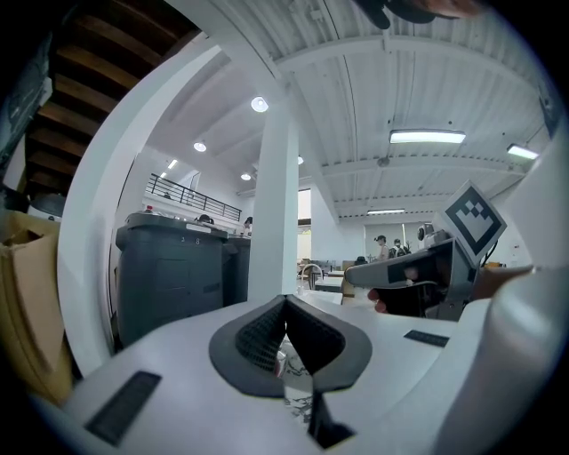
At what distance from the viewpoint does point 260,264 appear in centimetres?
76.8

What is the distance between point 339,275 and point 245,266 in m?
2.614

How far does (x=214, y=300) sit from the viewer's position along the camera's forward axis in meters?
0.645

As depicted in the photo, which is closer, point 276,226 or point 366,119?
point 276,226

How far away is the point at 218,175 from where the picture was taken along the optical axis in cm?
588.0

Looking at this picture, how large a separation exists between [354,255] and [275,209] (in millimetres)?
5239

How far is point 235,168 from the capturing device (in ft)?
19.494

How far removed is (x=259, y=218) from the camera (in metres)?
0.832

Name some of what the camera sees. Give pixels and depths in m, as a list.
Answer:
- dark bin [173,281]: 0.457 m

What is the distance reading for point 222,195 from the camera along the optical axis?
6225 millimetres

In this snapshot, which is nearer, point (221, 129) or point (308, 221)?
point (221, 129)

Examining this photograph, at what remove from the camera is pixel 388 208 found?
11.639ft

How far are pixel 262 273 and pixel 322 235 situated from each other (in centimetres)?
511.1

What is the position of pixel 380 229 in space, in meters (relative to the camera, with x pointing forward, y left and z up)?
(4.835, -4.033, -0.037)

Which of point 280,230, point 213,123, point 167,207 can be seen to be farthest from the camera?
point 167,207

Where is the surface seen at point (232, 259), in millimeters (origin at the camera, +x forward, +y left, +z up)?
(1038, 412, -246)

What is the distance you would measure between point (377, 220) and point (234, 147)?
640.8 cm

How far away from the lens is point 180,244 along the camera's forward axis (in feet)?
1.672
